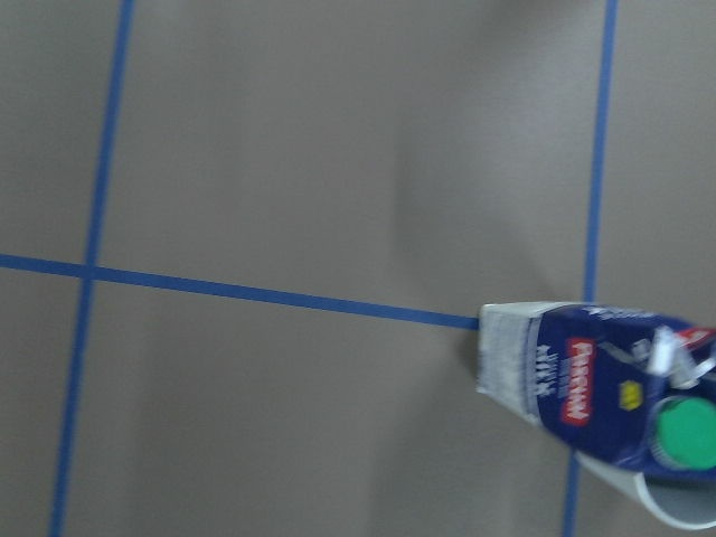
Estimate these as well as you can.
The surface at column 103, row 260 and the surface at column 413, row 338: distance in meters? Leave out the unit.
0.252
depth from camera for the surface at column 103, row 260
I need it in meters. Leave out the unit.
0.405
Say the depth of the surface at column 630, row 198. I need it in meters. Leave out the unit.
0.443
How far would I have to move to get from the surface at column 436, row 323 to the surface at column 630, row 198 in a straight line in meters? Leave out the unit.
0.199
